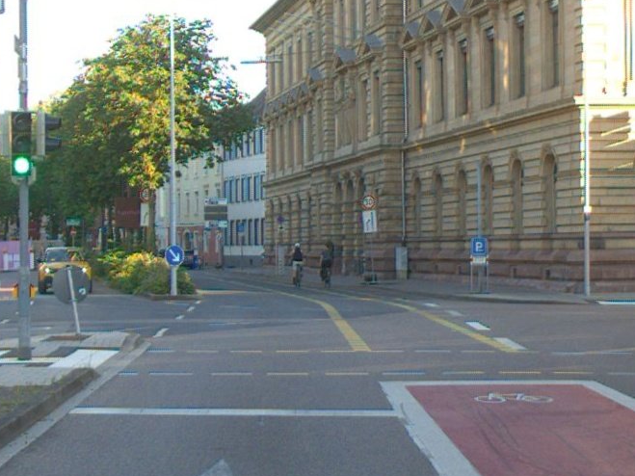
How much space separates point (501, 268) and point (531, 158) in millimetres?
4609

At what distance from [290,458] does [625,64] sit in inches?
1531

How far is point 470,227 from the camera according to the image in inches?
2367

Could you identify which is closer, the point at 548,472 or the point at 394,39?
the point at 548,472

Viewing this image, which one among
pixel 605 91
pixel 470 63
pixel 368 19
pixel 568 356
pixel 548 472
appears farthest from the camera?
pixel 368 19

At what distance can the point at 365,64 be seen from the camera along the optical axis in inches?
2858

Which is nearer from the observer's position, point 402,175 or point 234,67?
point 234,67

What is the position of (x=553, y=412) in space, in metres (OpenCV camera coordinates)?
(2.19, 1.54, 14.40)

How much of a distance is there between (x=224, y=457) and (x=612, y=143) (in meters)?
38.4

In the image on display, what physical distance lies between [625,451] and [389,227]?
57.9m

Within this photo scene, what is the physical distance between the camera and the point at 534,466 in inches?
432

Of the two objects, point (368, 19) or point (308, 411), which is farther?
point (368, 19)

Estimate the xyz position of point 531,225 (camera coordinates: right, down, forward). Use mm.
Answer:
(7293, -380, 52889)

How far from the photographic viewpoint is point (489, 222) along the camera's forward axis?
58555 mm

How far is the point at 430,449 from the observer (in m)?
11.8

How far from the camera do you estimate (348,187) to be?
3126 inches

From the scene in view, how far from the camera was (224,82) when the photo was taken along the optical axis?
58068 millimetres

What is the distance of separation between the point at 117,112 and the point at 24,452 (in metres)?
46.5

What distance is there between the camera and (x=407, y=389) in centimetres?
1651

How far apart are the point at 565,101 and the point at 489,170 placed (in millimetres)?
9899

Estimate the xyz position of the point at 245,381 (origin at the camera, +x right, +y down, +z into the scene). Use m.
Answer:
(-0.83, 1.55, 17.70)

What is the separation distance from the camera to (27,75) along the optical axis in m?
20.7

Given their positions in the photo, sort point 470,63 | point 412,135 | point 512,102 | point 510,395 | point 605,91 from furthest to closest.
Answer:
point 412,135
point 470,63
point 512,102
point 605,91
point 510,395
